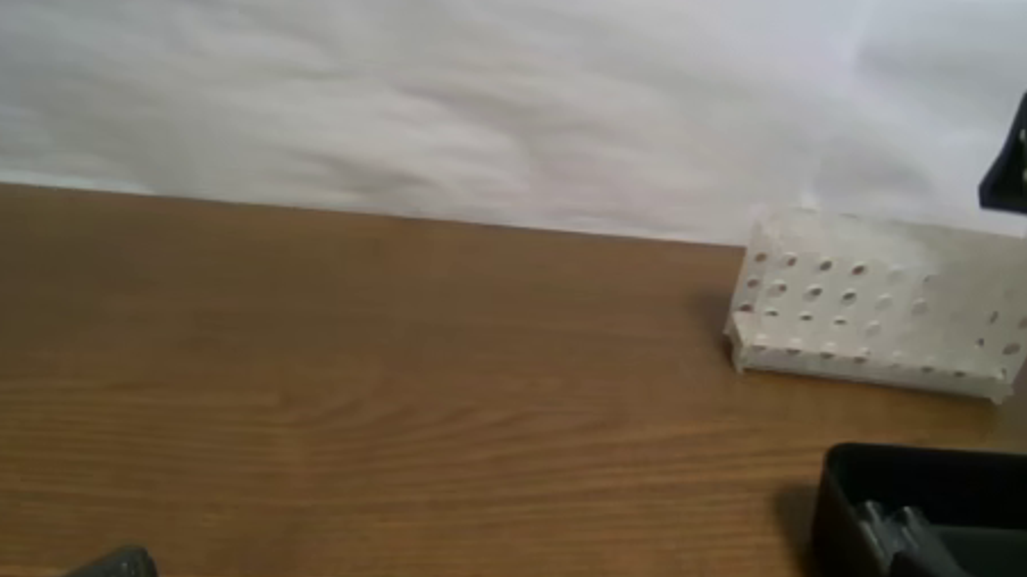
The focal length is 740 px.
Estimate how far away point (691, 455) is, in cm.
39.7
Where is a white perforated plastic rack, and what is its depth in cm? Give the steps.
Location: (880, 300)
Opposite edges: (889, 383), (909, 225)
Size in the image = sqrt((909 - 889)**2 + (383 - 225)**2) = 159 px
True size ~ 10.3 cm
Depth = focal length * true size / size in the image = 740 * 10.3 / 159 = 47.9 cm
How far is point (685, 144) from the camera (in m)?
0.608
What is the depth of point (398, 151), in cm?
61.0
